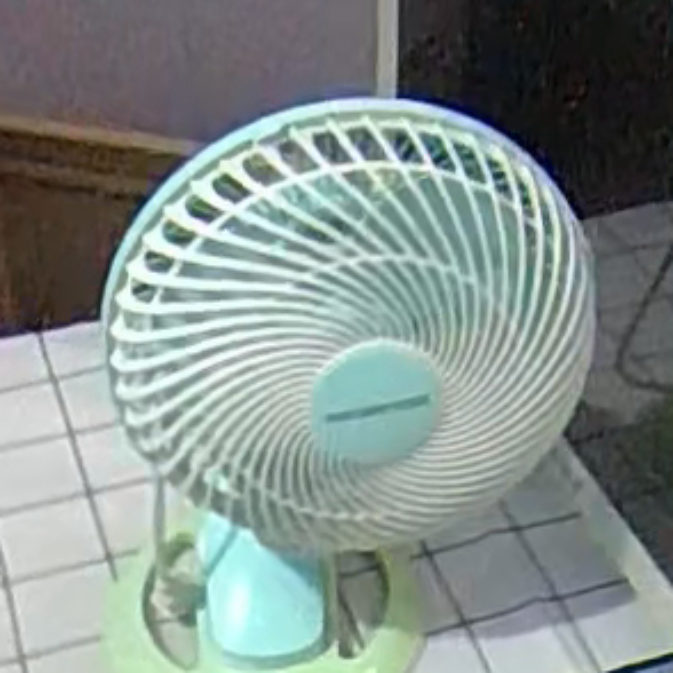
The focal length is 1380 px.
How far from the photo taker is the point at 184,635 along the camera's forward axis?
0.781 meters

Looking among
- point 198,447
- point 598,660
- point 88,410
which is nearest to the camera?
point 198,447

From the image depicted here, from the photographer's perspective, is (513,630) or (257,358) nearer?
(257,358)

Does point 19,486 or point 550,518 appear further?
point 19,486

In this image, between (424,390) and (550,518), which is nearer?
(424,390)

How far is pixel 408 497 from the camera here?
0.611 m

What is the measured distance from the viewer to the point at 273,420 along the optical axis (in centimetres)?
58.9

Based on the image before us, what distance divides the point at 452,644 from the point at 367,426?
228mm

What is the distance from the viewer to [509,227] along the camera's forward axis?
1.883ft

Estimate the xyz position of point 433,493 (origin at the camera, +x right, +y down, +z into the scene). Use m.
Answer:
(0.043, 0.070, 0.613)

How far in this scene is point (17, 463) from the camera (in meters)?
0.911

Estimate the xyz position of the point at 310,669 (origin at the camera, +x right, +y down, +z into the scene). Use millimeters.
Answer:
(-14, 180, 743)

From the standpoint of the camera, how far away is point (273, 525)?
626 mm

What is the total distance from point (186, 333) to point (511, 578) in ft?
1.011

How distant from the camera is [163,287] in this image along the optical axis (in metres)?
0.559

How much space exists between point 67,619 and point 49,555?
5.6cm

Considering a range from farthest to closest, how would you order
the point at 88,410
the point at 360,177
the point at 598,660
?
the point at 88,410
the point at 598,660
the point at 360,177

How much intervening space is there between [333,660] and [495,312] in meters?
0.264

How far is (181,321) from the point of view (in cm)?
57.1

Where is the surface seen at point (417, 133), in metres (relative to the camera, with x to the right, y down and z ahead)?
(0.033, -0.082, 0.564)

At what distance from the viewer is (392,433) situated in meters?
0.587

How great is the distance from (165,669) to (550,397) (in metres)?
0.292

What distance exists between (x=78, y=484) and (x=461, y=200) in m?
0.416
